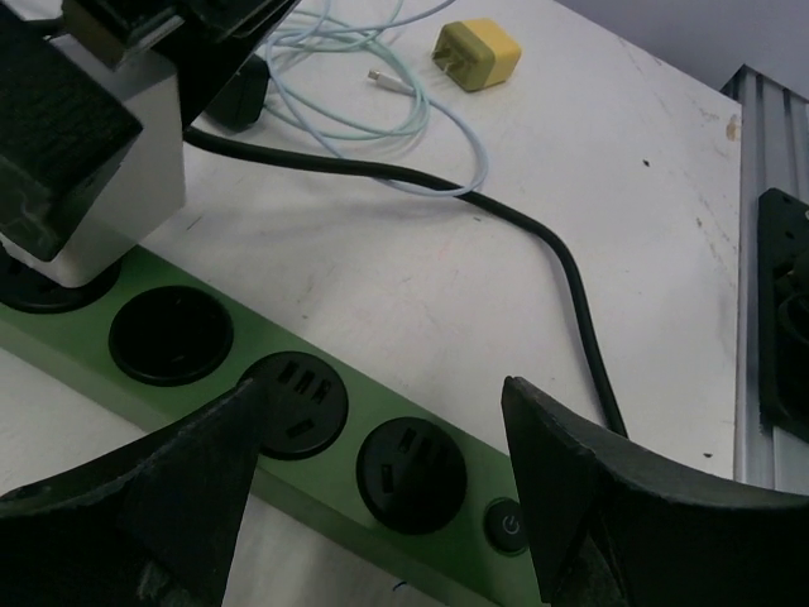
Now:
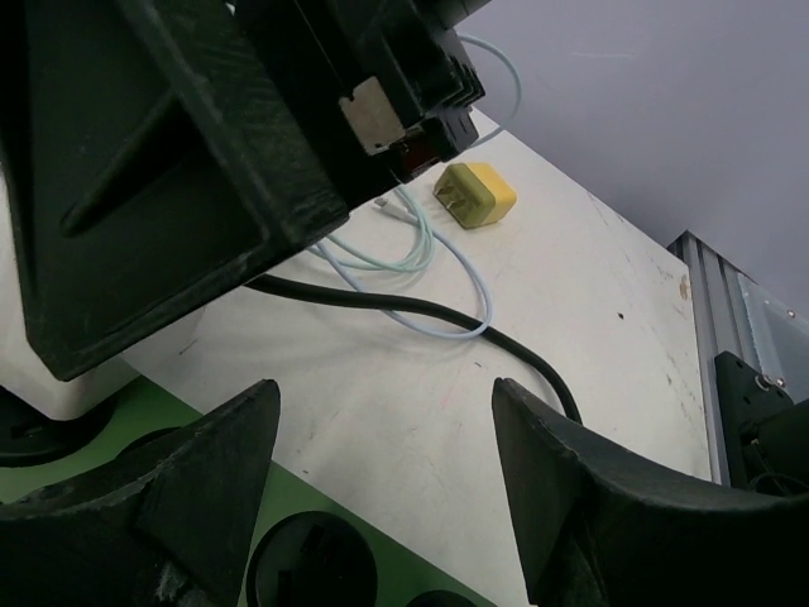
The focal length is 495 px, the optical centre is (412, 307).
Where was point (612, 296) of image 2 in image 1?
[638, 144]
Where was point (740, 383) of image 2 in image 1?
[784, 219]
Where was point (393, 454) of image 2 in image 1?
[388, 300]
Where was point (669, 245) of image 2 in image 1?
[725, 84]
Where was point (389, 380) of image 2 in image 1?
[384, 237]
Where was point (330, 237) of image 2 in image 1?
[320, 113]
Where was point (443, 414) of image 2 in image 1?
[438, 264]
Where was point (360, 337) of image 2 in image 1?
[355, 202]
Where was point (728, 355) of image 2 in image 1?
[775, 192]
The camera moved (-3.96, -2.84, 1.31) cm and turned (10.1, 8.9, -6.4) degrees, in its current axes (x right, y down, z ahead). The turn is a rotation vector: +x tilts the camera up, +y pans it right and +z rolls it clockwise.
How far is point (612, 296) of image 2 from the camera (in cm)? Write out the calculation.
Same point in image 1: (638, 144)
Lens distortion: small
Without the rotation = (638, 144) rotated by (-10.1, -8.9, 6.4) degrees = (555, 262)
Disparity in x = 555 - 612 = -57 px
Pixels from centre = 555 - 412 = 143 px
Depth = (focal length × move right - pixels from centre × move ahead) / disparity = (495 × (-3.96) - 143 × 1.31) / (-57) = (-1960.2 - 187.33) / (-57) = -2147.53 / (-57) = 37.7 cm
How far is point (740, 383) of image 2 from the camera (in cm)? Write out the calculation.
Same point in image 1: (784, 219)
Lens distortion: small
Without the rotation = (784, 219) rotated by (-10.1, -8.9, 6.4) degrees = (675, 345)
Disparity in x = 675 - 740 = -65 px
Pixels from centre = 675 - 412 = 263 px
Depth = (focal length × move right - pixels from centre × move ahead) / disparity = (495 × (-3.96) - 263 × 1.31) / (-65) = (-1960.2 - 344.53) / (-65) = -2304.73 / (-65) = 35.5 cm
